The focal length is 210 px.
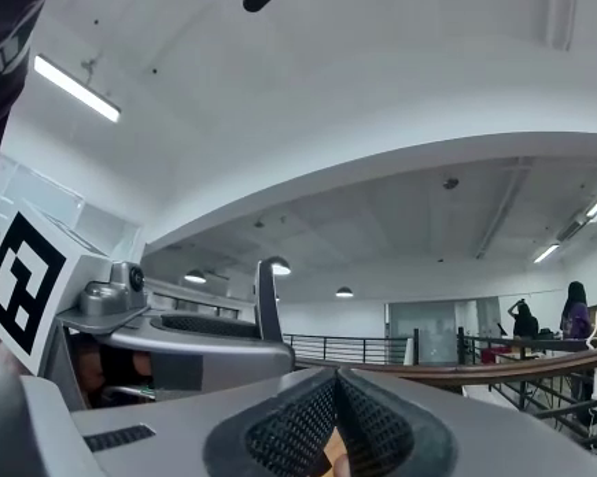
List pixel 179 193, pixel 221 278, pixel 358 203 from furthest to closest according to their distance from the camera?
pixel 221 278 → pixel 358 203 → pixel 179 193

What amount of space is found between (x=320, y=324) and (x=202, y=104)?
6867 millimetres

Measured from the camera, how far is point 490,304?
450.5cm

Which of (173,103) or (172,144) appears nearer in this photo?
(173,103)

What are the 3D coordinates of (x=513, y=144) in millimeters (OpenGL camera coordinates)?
(1416, 708, -915)

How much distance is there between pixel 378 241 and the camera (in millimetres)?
5480

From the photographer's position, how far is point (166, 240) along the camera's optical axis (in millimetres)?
3296

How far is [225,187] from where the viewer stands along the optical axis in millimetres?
2481

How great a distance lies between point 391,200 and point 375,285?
3.415 meters

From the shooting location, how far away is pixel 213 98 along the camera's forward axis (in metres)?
2.854

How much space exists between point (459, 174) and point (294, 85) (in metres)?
3.135

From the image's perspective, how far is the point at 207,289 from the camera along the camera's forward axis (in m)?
7.098

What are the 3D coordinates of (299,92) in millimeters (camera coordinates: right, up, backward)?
(-38, 1955, -2542)

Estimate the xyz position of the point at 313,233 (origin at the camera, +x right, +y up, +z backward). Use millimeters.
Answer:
(388, 129, -5424)

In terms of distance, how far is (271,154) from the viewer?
2221 mm

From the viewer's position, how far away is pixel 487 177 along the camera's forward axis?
2890mm

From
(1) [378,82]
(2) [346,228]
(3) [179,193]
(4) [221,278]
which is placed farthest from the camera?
(4) [221,278]

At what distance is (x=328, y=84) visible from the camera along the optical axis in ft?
7.702

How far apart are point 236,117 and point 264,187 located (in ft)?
6.363

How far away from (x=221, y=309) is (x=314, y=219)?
16.561ft

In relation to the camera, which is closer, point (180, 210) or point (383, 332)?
point (180, 210)

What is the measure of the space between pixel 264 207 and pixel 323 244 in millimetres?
3907

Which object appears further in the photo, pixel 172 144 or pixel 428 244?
pixel 428 244
